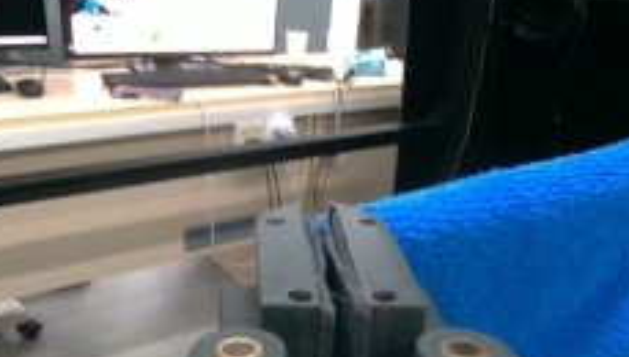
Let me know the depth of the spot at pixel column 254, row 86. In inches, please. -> 61.8 in
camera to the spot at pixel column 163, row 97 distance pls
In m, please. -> 1.408 m
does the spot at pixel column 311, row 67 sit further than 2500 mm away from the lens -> no
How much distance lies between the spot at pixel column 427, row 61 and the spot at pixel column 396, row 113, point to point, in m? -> 0.386 m
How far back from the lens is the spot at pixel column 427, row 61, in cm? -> 138.7 cm
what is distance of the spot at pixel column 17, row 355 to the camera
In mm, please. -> 1564 mm
